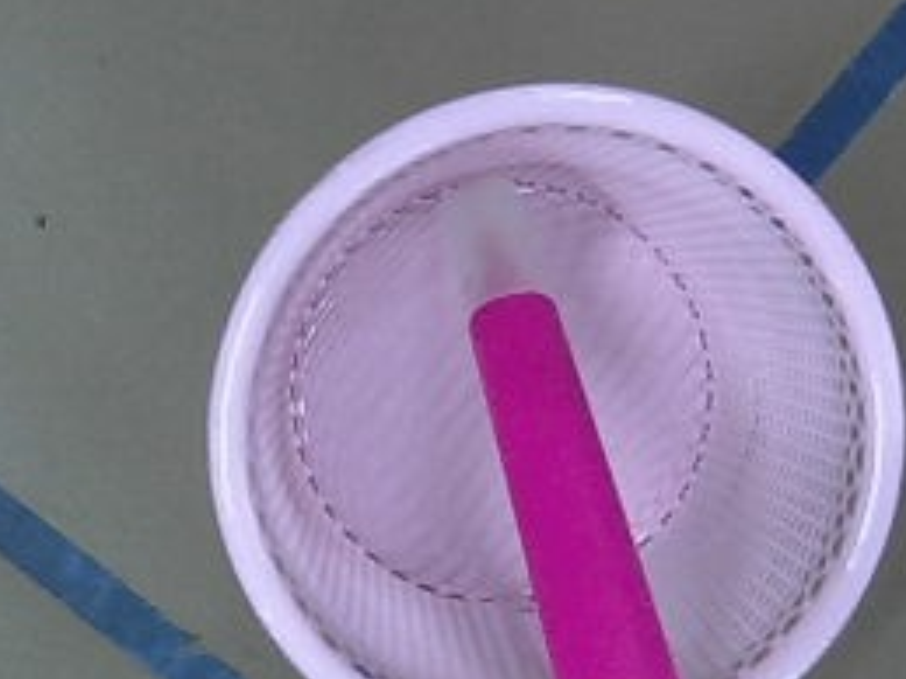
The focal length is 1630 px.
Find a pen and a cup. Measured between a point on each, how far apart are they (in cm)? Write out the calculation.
Pen: pixel (575, 540), depth ≈ 21.7 cm
Cup: pixel (236, 446), depth ≈ 20.7 cm
Offset across the image ≈ 4.5 cm
Depth offset = 21.7 − 20.7 = 1.0 cm
Total distance = √(offset across the image² + depth offset²) = √(4.5² + 1.0²) = 4.6 cm
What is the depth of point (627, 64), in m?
0.302
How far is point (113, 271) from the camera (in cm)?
29.8
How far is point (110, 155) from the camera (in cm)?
29.6
